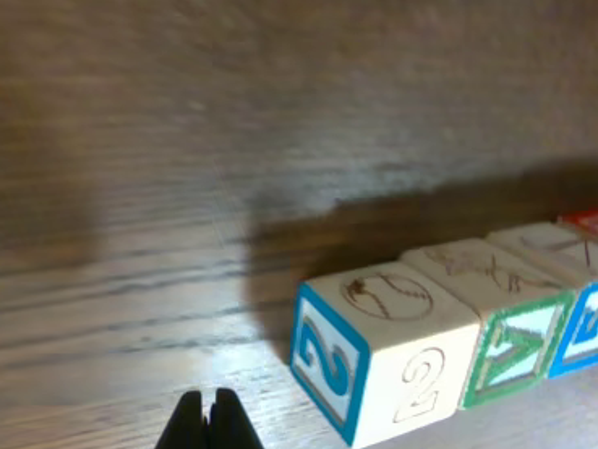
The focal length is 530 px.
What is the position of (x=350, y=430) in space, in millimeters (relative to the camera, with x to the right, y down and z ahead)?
(11, 45, 117)

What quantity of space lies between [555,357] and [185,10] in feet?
0.398

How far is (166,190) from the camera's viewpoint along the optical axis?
104 mm

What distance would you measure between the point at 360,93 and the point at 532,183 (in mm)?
71

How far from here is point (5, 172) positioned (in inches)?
3.38

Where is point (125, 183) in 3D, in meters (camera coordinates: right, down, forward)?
(-0.034, -0.008, 0.099)

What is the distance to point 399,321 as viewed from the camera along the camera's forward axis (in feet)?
0.380

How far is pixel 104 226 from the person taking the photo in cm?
10.0

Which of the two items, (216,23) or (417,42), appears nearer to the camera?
(216,23)

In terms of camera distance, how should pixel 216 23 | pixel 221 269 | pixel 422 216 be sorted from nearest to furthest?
pixel 216 23
pixel 221 269
pixel 422 216

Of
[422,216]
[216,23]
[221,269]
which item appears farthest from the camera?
[422,216]

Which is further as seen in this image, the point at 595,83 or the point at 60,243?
the point at 595,83

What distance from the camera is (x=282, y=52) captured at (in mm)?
105

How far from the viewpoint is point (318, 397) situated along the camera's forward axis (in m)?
0.128

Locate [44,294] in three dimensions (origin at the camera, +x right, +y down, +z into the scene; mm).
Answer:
(-51, 14, 99)

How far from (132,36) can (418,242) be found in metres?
0.093

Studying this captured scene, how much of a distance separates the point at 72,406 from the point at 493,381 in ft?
0.325

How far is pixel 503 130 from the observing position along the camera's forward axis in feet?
0.483

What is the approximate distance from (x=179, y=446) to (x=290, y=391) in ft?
0.267

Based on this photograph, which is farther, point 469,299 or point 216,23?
point 469,299

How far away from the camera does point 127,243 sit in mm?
104

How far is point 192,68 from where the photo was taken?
9.7cm

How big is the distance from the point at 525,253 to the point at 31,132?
0.125 m
